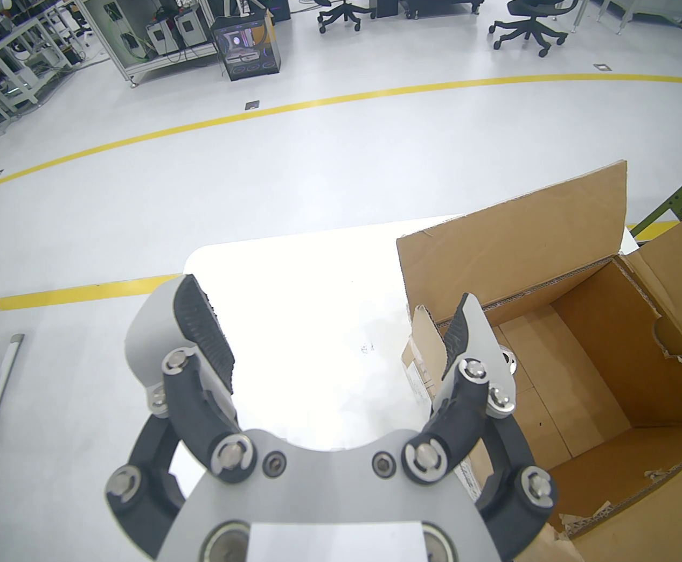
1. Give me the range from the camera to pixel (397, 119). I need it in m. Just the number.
1.77
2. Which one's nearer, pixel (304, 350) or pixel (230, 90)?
pixel (304, 350)
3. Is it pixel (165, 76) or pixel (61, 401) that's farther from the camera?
pixel (165, 76)
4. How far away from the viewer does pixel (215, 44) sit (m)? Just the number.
2.20
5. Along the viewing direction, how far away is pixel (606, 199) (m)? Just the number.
0.30
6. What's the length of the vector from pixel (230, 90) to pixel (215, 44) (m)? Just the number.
0.55
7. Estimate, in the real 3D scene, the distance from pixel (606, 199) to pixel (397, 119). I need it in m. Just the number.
1.79
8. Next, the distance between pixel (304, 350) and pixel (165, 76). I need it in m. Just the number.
3.40
